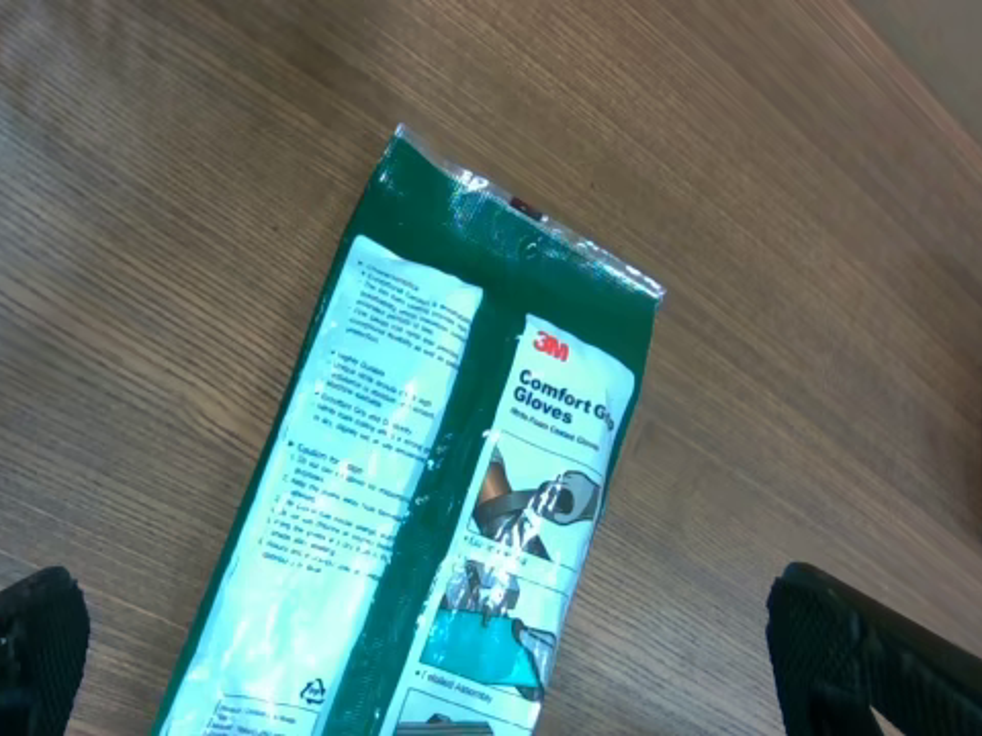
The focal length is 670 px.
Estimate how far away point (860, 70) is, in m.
0.371
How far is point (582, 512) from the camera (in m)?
0.250
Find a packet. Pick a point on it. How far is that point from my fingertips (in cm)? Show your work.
Where the fingertips would meet: at (424, 604), depth ≈ 9.5 cm
Packet: at (381, 612), depth ≈ 22.1 cm
Forward = object depth − fingertip depth = 22.1 − 9.5 = 12.6 cm
Right of the fingertips ≈ -1.6 cm
Down from the fingertips ≈ 4.7 cm
Straight-line distance = √(forward² + right² + down²) = √(12.6² + (-1.6)² + 4.7²) = 13.5 cm
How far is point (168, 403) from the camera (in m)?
0.216
